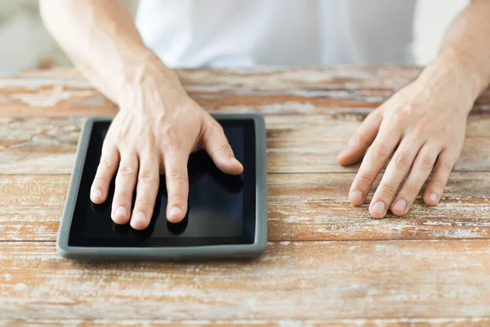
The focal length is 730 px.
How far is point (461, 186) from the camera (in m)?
0.801
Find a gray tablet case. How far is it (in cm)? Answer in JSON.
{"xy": [167, 251], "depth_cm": 70.8}
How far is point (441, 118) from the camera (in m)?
0.842
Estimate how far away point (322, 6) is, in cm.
108.3
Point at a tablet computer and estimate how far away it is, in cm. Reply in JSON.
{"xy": [204, 219], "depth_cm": 74.3}
